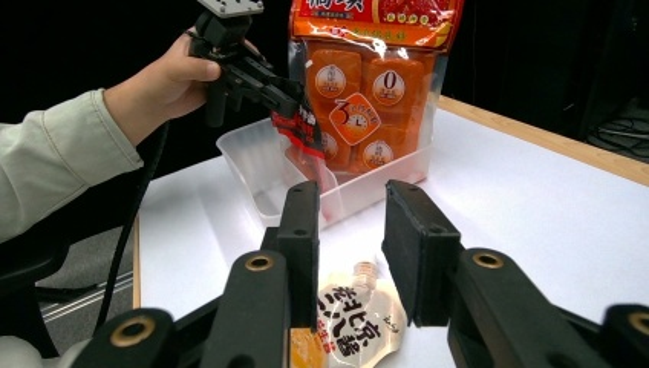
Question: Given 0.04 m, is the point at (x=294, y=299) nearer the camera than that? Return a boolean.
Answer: false

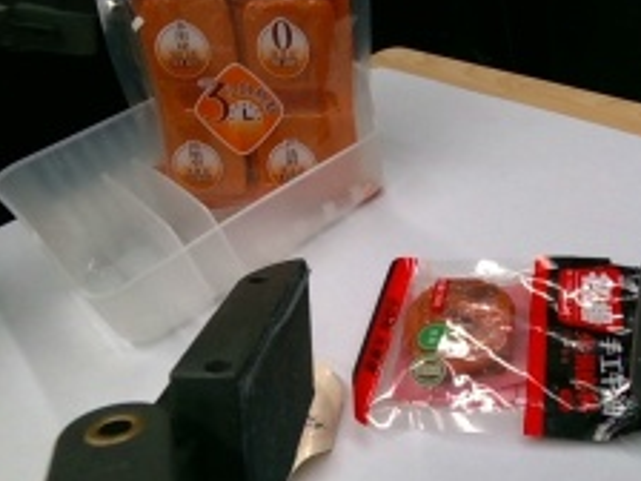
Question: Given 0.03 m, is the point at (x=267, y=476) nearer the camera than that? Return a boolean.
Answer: false

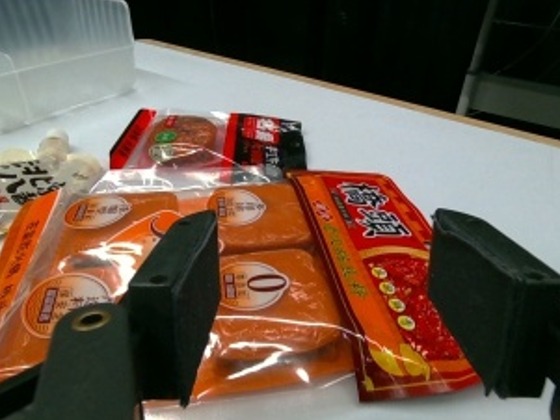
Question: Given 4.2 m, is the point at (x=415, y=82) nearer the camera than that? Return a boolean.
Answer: true

